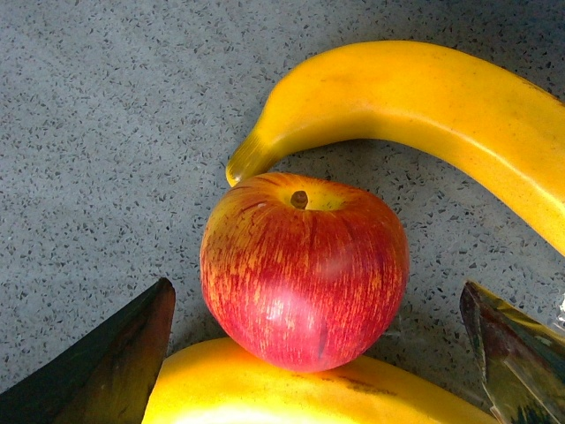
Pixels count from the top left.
For the TCP to aim directly at the red apple at (305, 282), the required in-plane correction is 0.2 cm left and 0.4 cm up.
